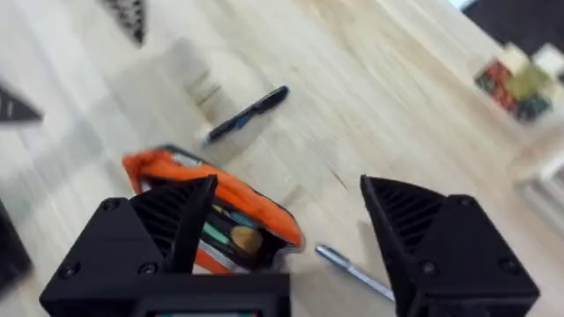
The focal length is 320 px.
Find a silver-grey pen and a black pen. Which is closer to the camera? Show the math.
Silver-grey pen: at (333, 256), depth ≈ 39.2 cm
Black pen: at (273, 99), depth ≈ 45.5 cm
Depths: 39.2 < 45.5
Closer: silver-grey pen
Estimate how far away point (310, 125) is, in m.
0.45
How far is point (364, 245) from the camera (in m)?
0.40
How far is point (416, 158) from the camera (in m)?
0.43
